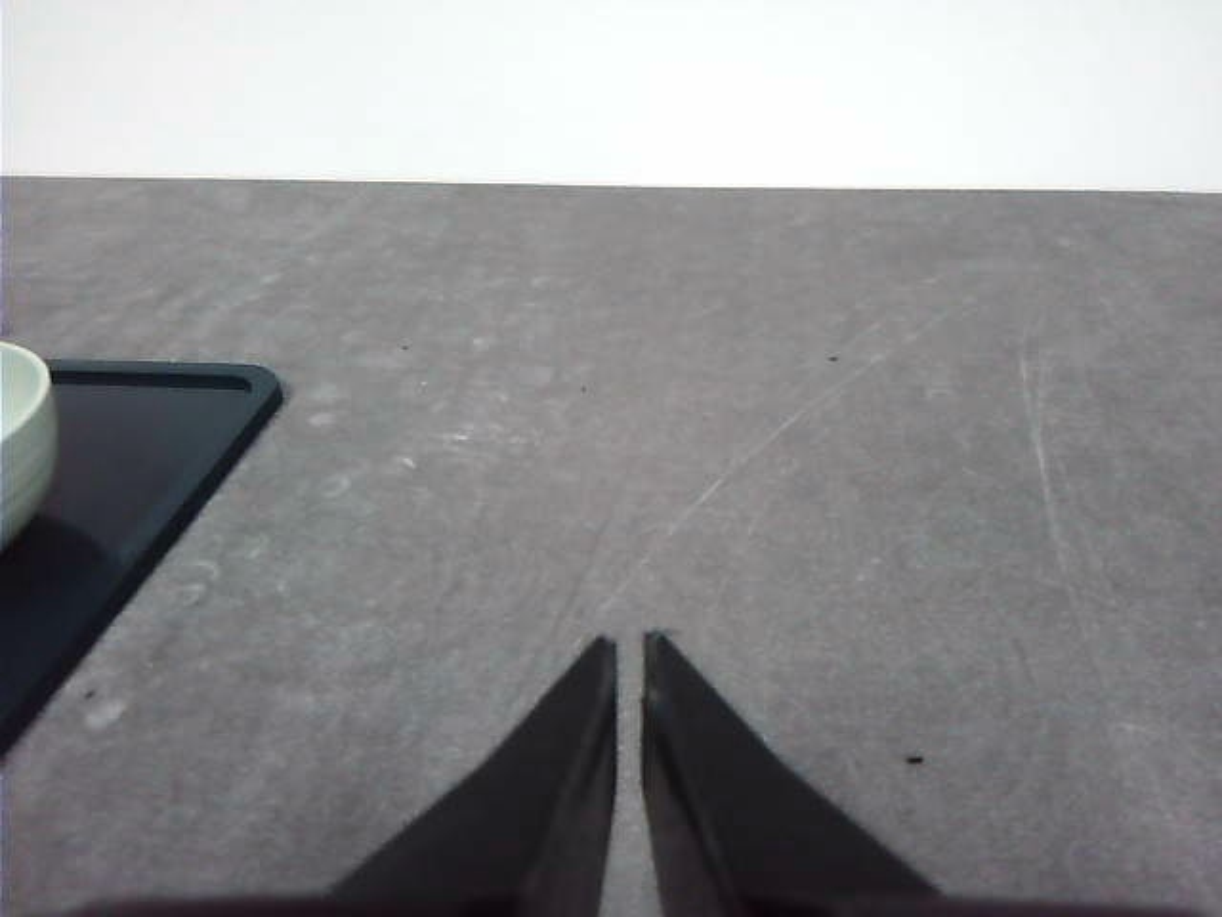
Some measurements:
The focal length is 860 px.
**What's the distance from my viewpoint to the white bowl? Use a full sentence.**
The distance between the camera and the white bowl comes out to 0.286m.

